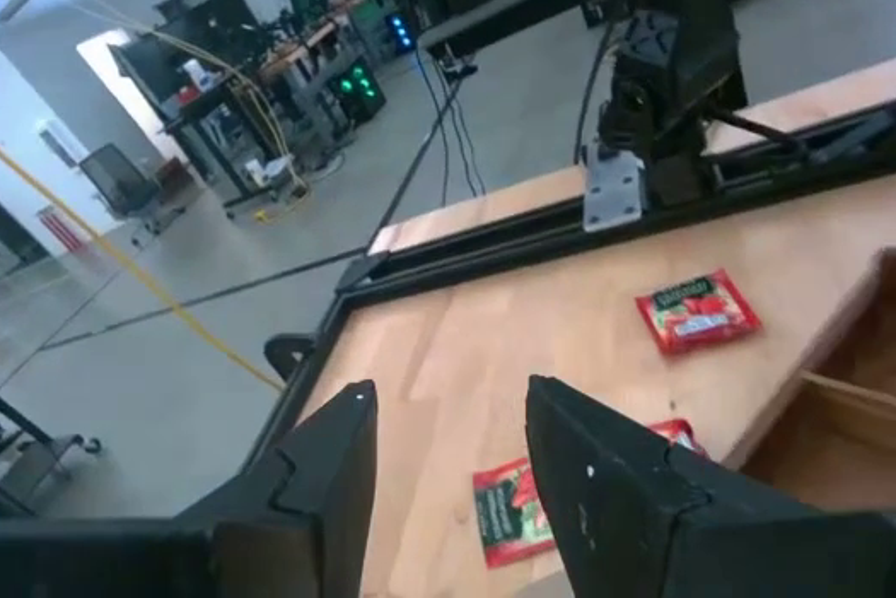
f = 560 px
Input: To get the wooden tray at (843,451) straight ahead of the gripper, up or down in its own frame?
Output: Down
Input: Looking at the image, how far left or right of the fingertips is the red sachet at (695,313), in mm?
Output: 199 mm right
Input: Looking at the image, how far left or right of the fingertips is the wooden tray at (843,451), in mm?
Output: 217 mm right
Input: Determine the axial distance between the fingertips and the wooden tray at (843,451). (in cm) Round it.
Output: Around 14 cm
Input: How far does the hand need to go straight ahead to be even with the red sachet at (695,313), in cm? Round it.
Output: Around 26 cm
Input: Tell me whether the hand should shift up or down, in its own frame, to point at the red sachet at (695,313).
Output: Down
